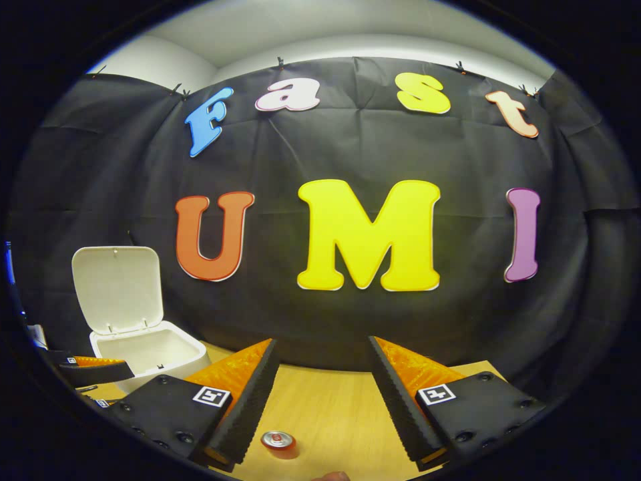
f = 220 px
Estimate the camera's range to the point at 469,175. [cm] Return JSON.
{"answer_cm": 47.7}

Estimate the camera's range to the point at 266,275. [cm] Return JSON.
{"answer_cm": 58.6}

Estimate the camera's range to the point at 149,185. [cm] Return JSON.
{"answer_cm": 75.0}

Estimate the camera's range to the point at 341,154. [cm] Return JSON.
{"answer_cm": 56.6}

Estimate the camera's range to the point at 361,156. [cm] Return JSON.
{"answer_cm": 55.5}

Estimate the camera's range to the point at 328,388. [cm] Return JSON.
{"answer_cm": 49.2}

